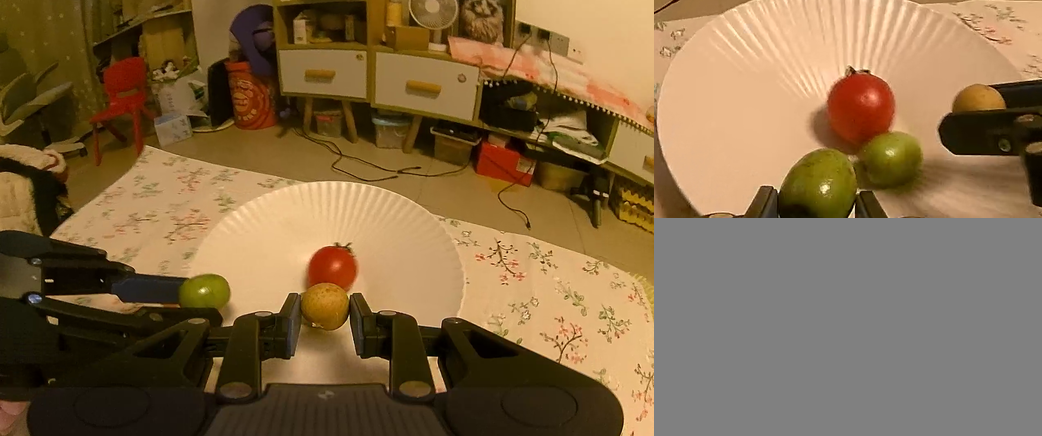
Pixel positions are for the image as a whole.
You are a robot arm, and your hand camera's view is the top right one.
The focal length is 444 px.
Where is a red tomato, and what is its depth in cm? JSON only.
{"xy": [862, 107], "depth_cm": 23.5}
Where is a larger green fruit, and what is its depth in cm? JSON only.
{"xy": [819, 192], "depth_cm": 14.5}
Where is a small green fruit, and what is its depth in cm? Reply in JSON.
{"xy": [890, 159], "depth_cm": 21.7}
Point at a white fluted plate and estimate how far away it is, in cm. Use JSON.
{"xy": [770, 47], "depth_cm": 27.4}
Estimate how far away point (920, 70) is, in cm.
28.1
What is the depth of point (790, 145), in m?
0.24
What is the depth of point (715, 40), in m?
0.26
